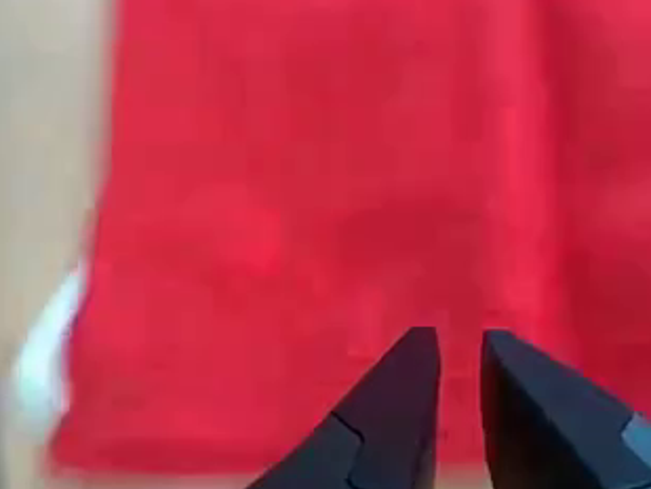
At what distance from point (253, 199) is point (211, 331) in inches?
1.29

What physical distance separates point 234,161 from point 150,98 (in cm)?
3.4

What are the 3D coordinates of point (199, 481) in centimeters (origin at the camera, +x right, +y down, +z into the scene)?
(-2.8, 5.4, 15.9)

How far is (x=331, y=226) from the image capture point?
157mm

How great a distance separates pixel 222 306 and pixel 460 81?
75 mm

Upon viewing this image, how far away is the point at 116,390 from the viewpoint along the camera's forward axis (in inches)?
6.84

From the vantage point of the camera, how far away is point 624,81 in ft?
0.440

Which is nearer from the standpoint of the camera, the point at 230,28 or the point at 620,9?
the point at 620,9

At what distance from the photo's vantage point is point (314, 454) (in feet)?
0.219

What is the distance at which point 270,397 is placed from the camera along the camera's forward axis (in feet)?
0.507

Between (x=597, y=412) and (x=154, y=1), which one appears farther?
(x=154, y=1)

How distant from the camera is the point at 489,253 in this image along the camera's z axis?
0.458 ft

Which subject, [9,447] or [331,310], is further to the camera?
[9,447]

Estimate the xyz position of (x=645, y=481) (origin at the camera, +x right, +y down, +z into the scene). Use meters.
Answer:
(0.028, 0.021, 0.058)

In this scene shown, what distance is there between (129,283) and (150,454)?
0.042m

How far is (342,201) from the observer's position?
157 millimetres

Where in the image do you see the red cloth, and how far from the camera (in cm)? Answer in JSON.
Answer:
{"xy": [586, 123], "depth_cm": 13.6}

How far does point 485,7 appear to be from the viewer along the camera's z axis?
0.493 feet
